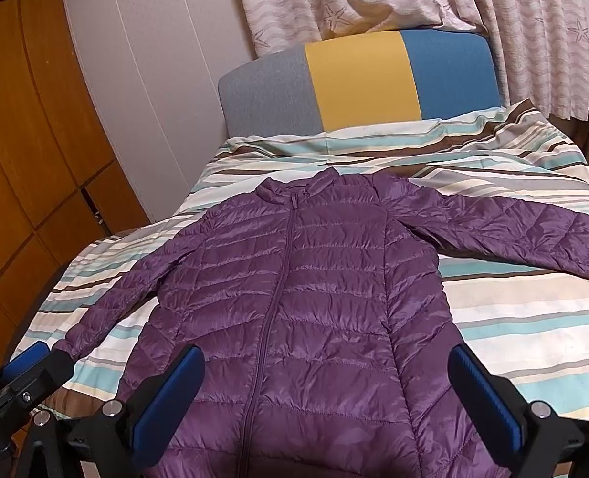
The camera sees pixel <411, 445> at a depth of 18.7 centimeters.
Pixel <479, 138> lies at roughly 86.5 centimeters from the camera.
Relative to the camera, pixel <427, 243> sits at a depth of 40.5 centimeters.
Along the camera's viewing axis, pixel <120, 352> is 40.3 centimeters out.
